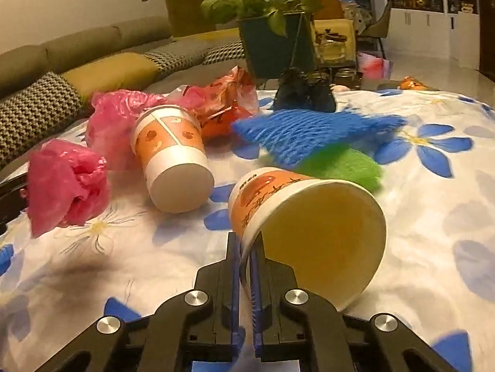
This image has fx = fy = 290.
Q1. Let me know whether the paper noodle cup at (166,135) exceeds 3.2 cm in width.
[a] Yes [b] No
A1. [a] Yes

Q2. What's the camera depth reading for the potted plant at (274,27)?
[a] 51 cm [b] 23 cm
A2. [a] 51 cm

Q3. Along the viewing direction, how far away is the paper noodle cup at (166,135)?
[a] 23 cm [b] 7 cm [c] 12 cm
A3. [a] 23 cm

